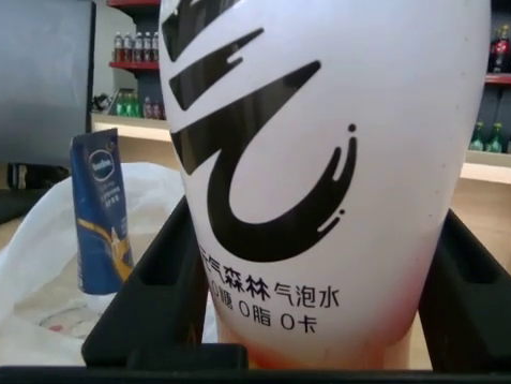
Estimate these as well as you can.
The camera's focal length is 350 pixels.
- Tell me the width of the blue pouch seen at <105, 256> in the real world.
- That'd be about 5.4 centimeters.
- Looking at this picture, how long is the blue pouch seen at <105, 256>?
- I'd guess 17.0 centimeters.
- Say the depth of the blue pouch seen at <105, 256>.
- 36.4 centimeters or so.
